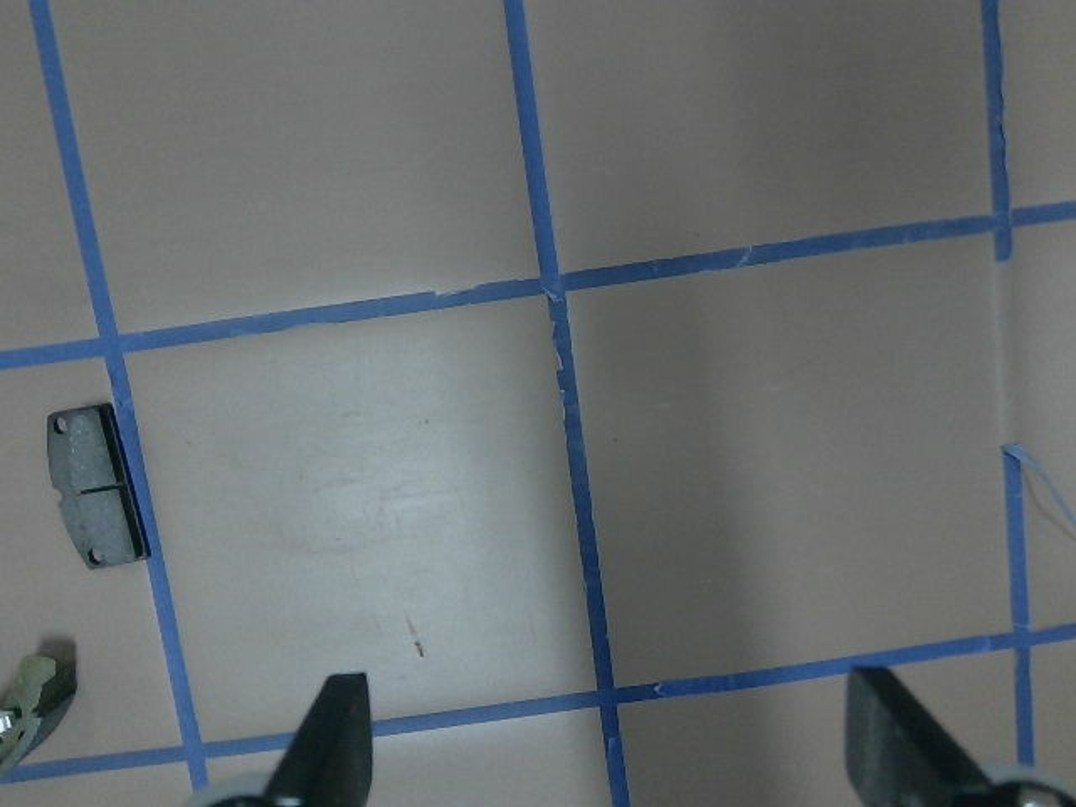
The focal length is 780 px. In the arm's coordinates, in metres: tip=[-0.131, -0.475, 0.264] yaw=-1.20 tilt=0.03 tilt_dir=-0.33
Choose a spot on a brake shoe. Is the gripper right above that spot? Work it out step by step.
Brake shoe: at (36, 690)
Spot straight below the gripper: (559, 466)
Gap right in the picture ≈ -0.287 m
Gap up in the picture ≈ -0.111 m
Picture right, in the arm's axes = (cos(yaw), sin(yaw)) = (cos(-1.20), sin(-1.20)) = (0.362, -0.932)
Picture up, in the arm's axes = (-sin(yaw), cos(yaw)) = (0.932, 0.362)
Move = gap right × picture right + gap up × picture up = -0.287 × (0.362, -0.932) + (-0.111) × (0.932, 0.362) = (-0.207, 0.227) m
Goal = tip + move = (-0.131, -0.475) + (-0.207, 0.227) = (-0.338, -0.248) m
Distance to move = √((-0.207)² + 0.227²) = 0.307 m
Lined up (within 0.02 m)? 0.307 ≥ 0.02, so no
